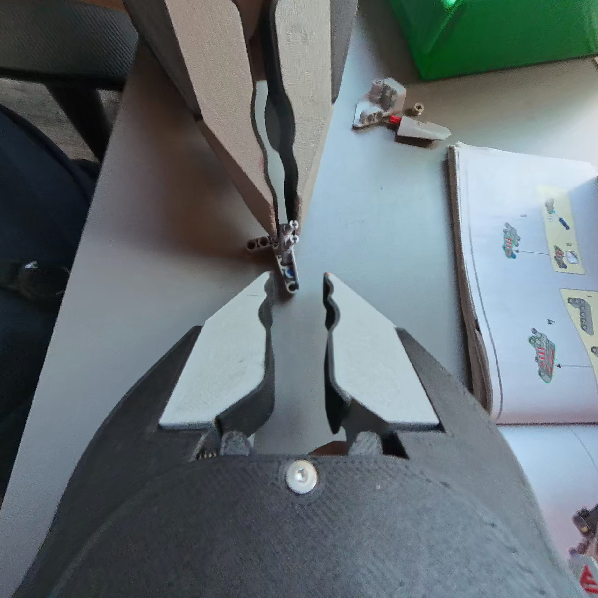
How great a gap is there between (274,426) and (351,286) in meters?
0.097

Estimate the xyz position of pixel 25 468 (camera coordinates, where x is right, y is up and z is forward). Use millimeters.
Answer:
(-138, -86, 130)

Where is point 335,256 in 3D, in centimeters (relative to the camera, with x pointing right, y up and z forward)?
(2.4, 2.9, 17.1)

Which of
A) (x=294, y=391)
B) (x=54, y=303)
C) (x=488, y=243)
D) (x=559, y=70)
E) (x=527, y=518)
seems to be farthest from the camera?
(x=559, y=70)

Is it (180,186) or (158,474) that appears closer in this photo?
(158,474)

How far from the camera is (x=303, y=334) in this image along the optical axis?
0.521 ft

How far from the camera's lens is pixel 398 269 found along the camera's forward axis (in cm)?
17.4

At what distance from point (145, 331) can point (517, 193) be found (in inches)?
10.79

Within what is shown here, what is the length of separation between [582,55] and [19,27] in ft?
1.746

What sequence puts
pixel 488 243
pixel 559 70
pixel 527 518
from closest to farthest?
pixel 527 518 → pixel 488 243 → pixel 559 70

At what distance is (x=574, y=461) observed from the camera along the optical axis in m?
0.148

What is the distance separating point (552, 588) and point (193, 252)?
0.579ft

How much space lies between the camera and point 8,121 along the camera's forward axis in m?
0.210

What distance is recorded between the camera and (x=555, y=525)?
0.465 ft

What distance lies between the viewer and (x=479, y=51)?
18.8cm

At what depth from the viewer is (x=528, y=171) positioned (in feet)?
0.648

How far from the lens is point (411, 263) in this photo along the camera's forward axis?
0.577ft

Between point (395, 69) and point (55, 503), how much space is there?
1.165 ft

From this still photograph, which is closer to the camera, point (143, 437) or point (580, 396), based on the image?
point (143, 437)

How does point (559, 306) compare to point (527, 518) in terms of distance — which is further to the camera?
point (559, 306)

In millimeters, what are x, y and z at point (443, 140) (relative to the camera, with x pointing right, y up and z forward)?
(111, 122, 198)

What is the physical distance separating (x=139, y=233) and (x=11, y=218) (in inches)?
4.55

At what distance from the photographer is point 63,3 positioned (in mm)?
264
